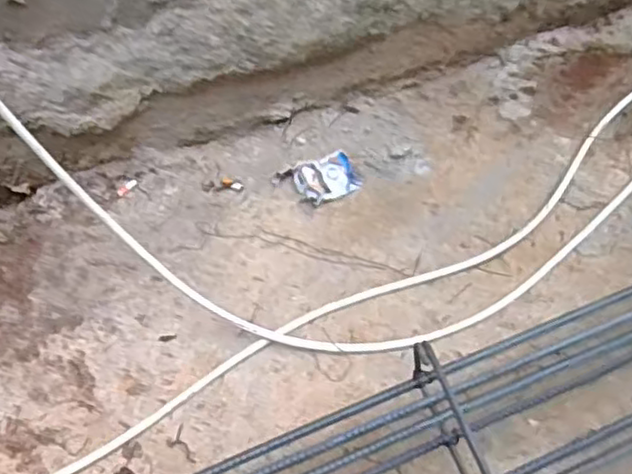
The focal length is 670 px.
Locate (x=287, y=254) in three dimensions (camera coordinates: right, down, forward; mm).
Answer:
(-35, 22, 802)

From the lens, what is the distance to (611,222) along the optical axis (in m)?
0.833

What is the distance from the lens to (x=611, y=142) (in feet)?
2.995

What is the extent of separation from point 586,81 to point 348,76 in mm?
351

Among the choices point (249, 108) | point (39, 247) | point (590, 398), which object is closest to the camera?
point (590, 398)

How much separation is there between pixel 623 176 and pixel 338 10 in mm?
415

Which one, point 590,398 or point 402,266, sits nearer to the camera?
point 590,398

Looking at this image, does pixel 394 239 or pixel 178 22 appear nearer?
pixel 178 22

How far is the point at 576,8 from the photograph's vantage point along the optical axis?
1.019 metres

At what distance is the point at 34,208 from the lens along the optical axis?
0.816m

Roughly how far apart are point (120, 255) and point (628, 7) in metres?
0.849

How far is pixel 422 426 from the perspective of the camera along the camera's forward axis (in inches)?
22.94

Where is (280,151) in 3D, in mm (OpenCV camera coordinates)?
(-49, -113, 897)

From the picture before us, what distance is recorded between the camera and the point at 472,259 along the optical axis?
31.50 inches

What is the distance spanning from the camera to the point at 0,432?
2.178 feet

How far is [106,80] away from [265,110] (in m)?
0.224

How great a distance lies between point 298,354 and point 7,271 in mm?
358

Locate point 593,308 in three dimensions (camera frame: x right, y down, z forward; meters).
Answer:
(0.269, 0.071, 0.672)

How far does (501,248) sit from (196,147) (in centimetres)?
40.4

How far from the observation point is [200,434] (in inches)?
26.10

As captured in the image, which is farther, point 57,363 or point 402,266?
point 402,266

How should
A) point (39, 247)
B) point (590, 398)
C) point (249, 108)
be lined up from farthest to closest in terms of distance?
point (249, 108) → point (39, 247) → point (590, 398)

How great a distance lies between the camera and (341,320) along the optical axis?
74.3cm
